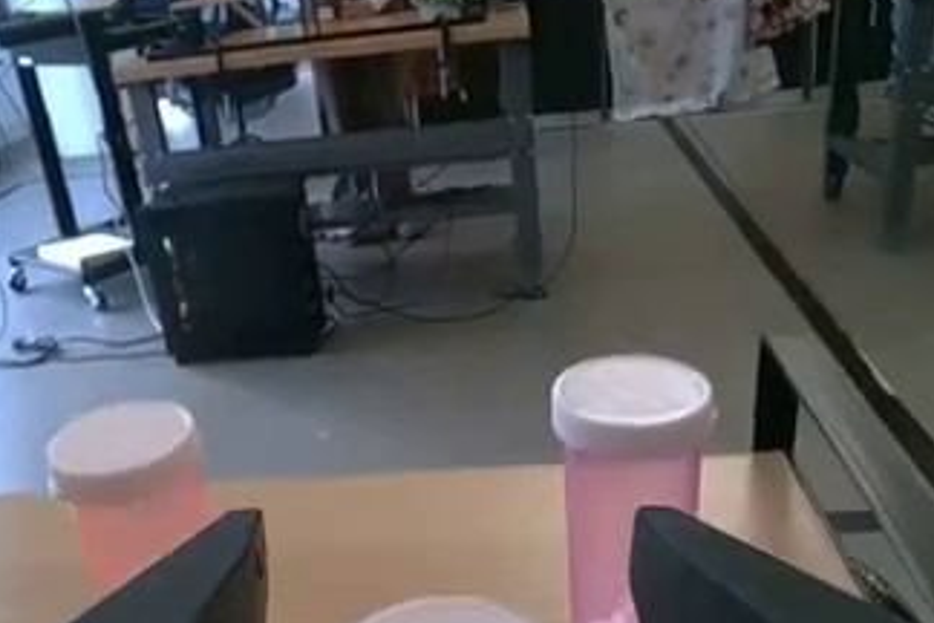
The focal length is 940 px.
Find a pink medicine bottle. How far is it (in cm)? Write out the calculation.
Pixel: (122, 451)
Opposite edges: (72, 512), (200, 459)
Size in pixels = √((200 − 72)² + (512 − 459)²) = 139 px
Real size ≈ 2.4 cm
Distance from the camera = focal length × real size / size in pixels = 940 × 2.4 / 139 = 16.2 cm
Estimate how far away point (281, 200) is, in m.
2.681
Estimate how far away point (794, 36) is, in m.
4.517
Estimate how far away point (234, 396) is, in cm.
262.1
